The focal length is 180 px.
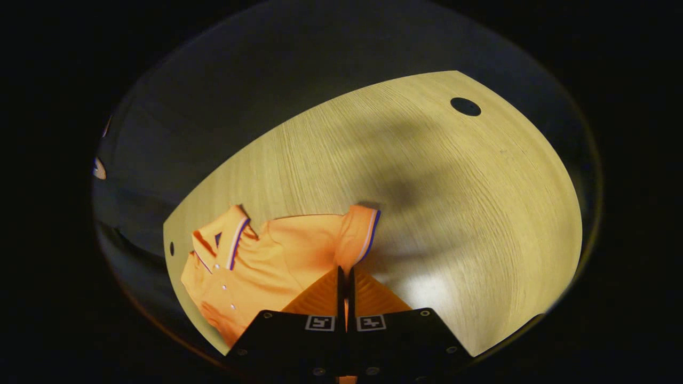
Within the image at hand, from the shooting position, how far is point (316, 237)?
0.189 metres

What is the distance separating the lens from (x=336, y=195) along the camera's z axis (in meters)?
0.201

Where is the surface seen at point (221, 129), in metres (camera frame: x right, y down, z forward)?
(-0.233, -0.146, 0.242)

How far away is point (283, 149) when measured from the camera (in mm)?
261

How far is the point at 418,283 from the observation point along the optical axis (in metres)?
0.139

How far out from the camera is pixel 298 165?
237 mm

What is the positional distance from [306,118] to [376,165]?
6.93 inches

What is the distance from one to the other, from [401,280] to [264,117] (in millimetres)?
353

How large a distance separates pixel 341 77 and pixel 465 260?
0.346 metres

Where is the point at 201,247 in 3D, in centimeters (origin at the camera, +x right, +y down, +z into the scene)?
(-26.8, 10.9, 22.8)

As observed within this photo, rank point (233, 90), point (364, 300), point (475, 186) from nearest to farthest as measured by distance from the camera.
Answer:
1. point (364, 300)
2. point (475, 186)
3. point (233, 90)

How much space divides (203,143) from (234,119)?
9.7 centimetres

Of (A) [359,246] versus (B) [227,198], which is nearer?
(A) [359,246]

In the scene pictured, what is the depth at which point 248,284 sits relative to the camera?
187mm

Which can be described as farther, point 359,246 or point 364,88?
point 364,88

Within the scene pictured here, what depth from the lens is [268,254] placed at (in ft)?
0.631

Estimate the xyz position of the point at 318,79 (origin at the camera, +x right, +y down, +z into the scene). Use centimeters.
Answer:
(-4.1, -22.3, 22.1)

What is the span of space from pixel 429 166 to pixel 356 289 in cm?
16.3

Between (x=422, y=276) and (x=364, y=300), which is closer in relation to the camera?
(x=364, y=300)

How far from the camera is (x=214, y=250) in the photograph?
0.227 metres

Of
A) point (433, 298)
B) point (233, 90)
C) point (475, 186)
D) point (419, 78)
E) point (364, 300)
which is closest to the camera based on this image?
point (364, 300)

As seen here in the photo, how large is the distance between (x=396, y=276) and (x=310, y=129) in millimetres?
265

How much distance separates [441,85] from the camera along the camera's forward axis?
214 mm
